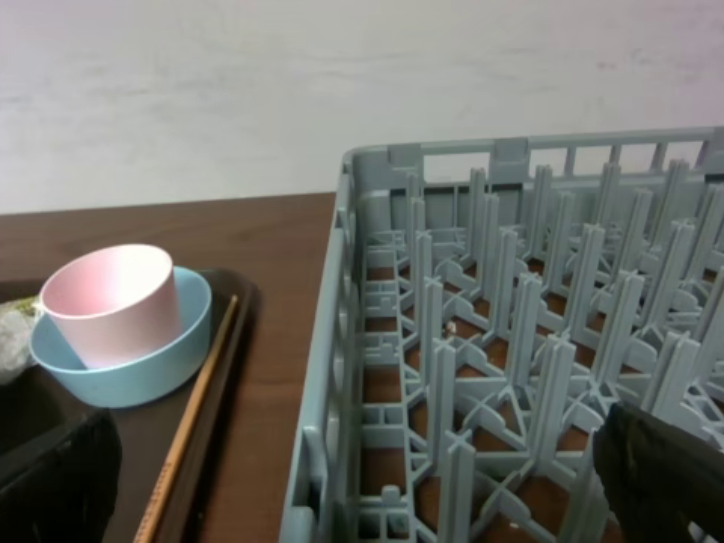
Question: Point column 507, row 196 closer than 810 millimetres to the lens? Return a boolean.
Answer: True

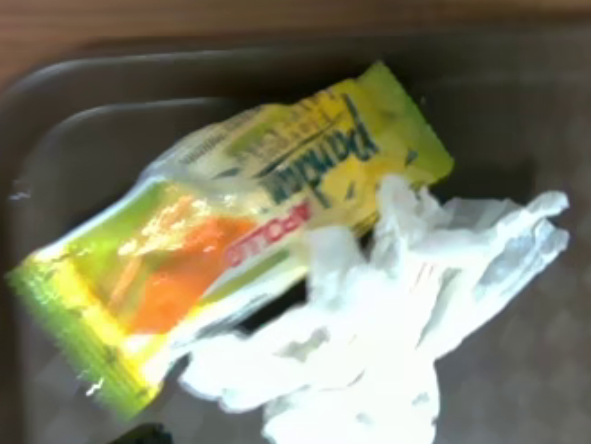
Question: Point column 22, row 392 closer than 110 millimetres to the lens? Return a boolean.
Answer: False

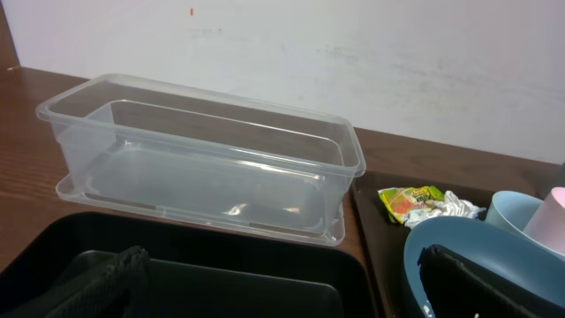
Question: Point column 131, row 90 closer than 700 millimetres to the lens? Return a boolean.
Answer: True

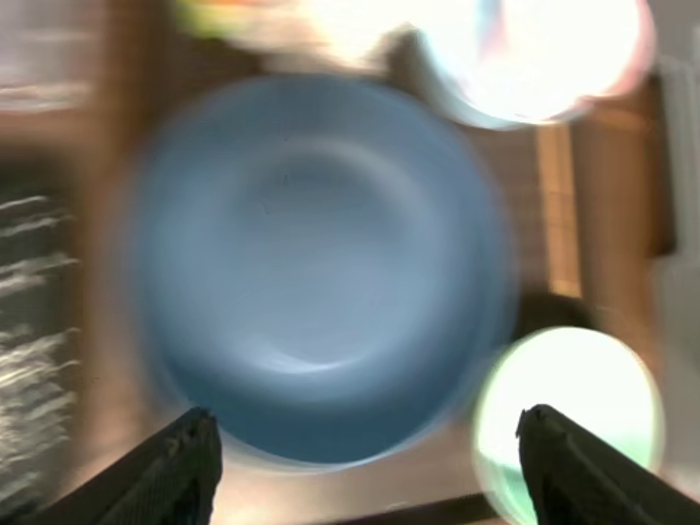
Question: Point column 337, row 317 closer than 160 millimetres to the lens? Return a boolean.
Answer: False

